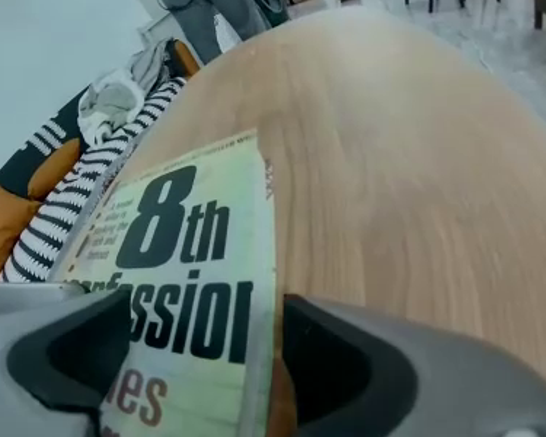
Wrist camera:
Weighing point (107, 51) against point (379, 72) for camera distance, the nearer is point (379, 72).
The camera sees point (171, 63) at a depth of 34.8 in.
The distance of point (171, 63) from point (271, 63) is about 36.7 in.
